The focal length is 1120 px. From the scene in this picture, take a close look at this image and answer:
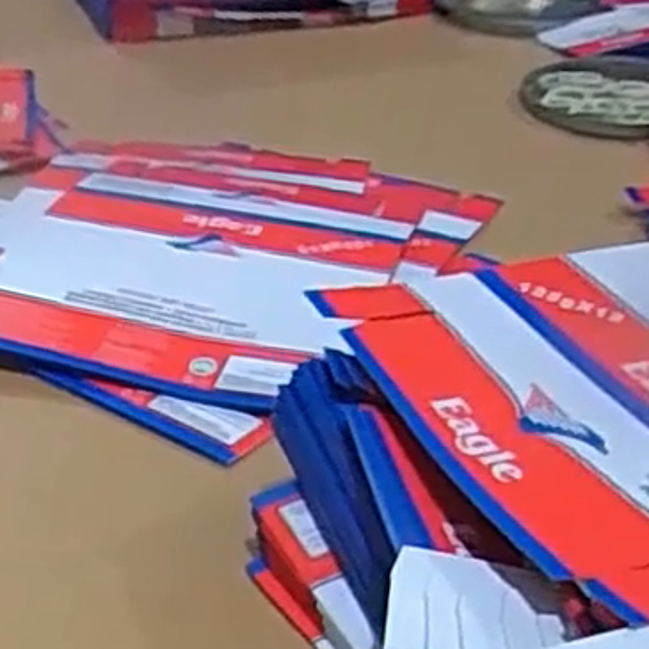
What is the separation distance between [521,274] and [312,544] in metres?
0.172

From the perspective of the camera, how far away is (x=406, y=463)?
1.464 ft

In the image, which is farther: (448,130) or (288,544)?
(448,130)

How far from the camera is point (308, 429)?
1.590ft

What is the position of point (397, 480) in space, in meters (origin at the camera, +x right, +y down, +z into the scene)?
(0.029, 0.062, 0.447)

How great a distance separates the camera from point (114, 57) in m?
1.108

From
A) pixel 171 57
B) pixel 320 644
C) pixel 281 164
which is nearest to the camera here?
pixel 320 644

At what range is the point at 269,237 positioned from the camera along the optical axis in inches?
29.20

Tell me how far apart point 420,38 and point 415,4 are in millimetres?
90

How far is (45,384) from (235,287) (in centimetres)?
13.4

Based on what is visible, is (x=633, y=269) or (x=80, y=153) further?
(x=80, y=153)

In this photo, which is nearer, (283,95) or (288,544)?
(288,544)

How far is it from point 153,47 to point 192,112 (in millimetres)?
159

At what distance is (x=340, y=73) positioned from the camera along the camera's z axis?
3.648 feet

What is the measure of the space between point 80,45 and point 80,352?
594mm

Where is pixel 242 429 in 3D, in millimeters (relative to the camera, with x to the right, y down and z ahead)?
(-43, 55, 582)

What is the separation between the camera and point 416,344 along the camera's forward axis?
501 mm

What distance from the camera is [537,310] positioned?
52.9cm

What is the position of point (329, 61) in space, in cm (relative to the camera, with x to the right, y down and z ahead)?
(0.2, -24.8, 112.7)

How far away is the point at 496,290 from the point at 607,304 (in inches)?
1.94

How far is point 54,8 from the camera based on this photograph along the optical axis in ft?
4.010

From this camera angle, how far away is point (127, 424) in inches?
23.07

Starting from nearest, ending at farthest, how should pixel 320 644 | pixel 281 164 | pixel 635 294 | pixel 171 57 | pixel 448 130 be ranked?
1. pixel 320 644
2. pixel 635 294
3. pixel 281 164
4. pixel 448 130
5. pixel 171 57
